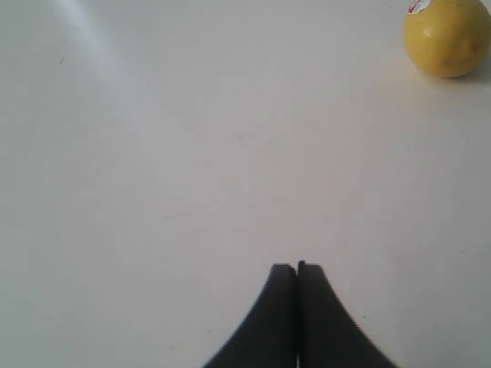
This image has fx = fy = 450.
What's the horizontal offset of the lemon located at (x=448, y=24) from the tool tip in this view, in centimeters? 9.9 right
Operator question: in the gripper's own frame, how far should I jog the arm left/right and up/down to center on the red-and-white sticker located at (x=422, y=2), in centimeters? 8.7 right and 7.5 up
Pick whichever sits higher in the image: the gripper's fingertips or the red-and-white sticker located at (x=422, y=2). the red-and-white sticker located at (x=422, y=2)
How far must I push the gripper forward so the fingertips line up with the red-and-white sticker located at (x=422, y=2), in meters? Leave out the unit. 0.225
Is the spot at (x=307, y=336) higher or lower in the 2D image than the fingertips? lower
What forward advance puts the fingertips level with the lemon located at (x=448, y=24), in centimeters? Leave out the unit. 20.3
